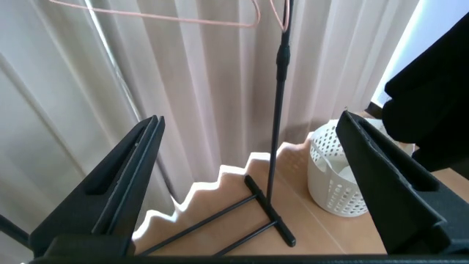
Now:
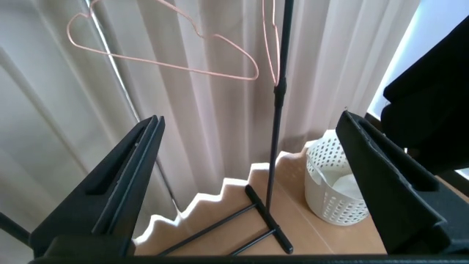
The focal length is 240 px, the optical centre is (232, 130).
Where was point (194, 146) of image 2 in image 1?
[191, 131]
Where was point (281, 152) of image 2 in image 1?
[283, 143]
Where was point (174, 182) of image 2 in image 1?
[170, 169]
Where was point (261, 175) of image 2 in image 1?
[261, 165]
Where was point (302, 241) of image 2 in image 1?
[305, 233]
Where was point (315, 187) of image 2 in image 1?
[319, 175]
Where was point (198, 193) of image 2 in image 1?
[194, 183]
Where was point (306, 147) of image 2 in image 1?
[309, 137]
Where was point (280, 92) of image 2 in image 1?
[283, 62]
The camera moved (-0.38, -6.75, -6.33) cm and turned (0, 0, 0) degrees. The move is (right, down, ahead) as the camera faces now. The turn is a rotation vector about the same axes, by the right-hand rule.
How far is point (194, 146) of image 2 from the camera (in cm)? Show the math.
In image 1: (191, 131)
Lens distortion: small
Without the rotation = (191, 131) rotated by (0, 0, 0) degrees = (191, 131)
Disparity in y = 131 - 146 = -15 px
Pixels from centre = 131 - 130 = 1 px
Depth = (focal length * move down - pixels from centre * move ahead) / disparity = (240 * (-6.75) - 1 * (-6.33)) / (-15) = (-1620 - (-6.33)) / (-15) = -1613.67 / (-15) = 107.6 cm
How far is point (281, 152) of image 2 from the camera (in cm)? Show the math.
In image 1: (283, 143)
Lens distortion: small
Without the rotation = (283, 143) rotated by (0, 0, 0) degrees = (283, 143)
Disparity in y = 143 - 152 = -9 px, too small to triangulate
Depth: about 151.1 cm
